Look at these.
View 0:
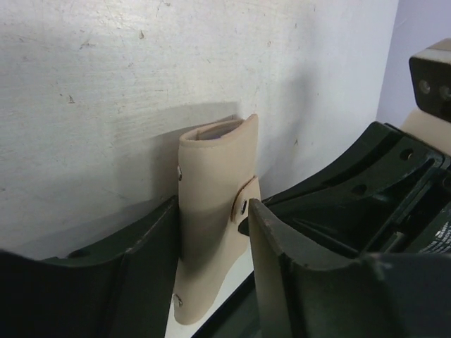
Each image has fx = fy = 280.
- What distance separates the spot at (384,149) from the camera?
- ~18.2 cm
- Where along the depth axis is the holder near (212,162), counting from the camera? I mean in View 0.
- ~12.8 cm
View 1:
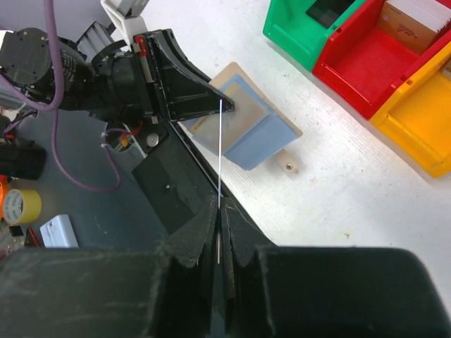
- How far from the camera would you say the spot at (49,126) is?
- ~71.9 cm
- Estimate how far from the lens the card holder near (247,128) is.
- ~36.3 cm
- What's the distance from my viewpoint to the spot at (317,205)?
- ~45.7 cm
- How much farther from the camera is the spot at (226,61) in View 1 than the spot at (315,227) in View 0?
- 36.2 cm
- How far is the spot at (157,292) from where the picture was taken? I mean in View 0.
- ~9.3 cm
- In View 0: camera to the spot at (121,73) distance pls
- ~10.9 cm
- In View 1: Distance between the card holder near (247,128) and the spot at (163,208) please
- ~29.0 cm
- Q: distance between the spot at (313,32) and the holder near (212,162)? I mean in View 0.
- ~18.5 cm
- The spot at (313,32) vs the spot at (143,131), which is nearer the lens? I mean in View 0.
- the spot at (143,131)
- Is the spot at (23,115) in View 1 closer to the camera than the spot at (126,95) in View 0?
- no
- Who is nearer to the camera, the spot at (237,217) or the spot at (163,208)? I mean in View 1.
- the spot at (237,217)
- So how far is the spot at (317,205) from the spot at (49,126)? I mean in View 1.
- ~68.5 cm
